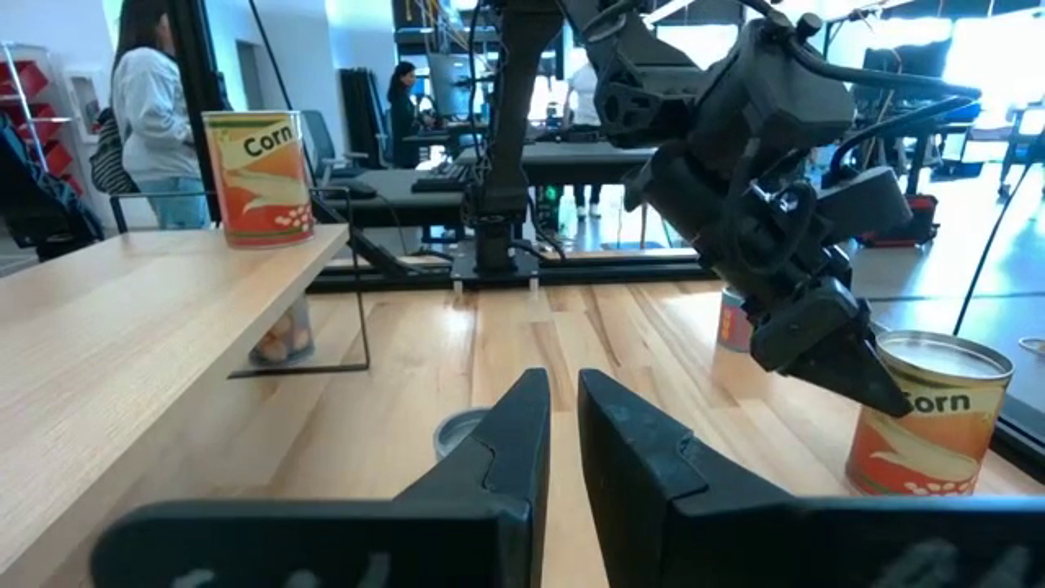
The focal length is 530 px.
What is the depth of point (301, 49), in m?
4.345
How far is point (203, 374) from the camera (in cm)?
21.3
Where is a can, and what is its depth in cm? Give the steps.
Location: (255, 144)
Opposite edges: (215, 183), (304, 171)
Size in pixels = √((304 - 215)² + (183 - 171)²) = 90 px
Real size ≈ 6.3 cm
Depth = focal length × real size / size in pixels = 530 × 6.3 / 90 = 37.1 cm
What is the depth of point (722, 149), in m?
0.316
